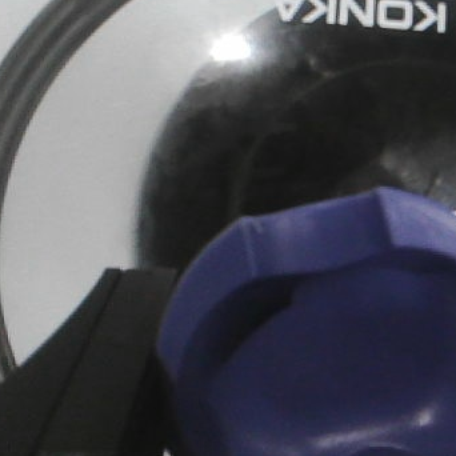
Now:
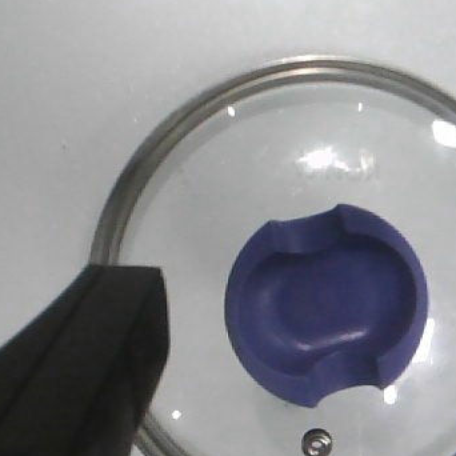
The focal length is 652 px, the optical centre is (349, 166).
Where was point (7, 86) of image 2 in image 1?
out of view
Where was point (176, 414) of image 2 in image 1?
out of view
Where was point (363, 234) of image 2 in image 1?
moved
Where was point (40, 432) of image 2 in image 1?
on the gripper
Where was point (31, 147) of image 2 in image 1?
out of view
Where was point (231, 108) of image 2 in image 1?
out of view
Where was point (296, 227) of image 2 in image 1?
moved
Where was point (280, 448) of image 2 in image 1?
out of view
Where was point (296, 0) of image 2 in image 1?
out of view
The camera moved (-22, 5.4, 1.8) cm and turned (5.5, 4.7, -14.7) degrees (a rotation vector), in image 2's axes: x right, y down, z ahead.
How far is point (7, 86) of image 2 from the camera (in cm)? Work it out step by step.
Same point in image 1: out of view, so can't triangulate
Estimated depth ≈ 25.6 cm
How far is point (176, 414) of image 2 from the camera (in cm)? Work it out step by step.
Same point in image 1: out of view, so can't triangulate
Estimated depth ≈ 24.6 cm
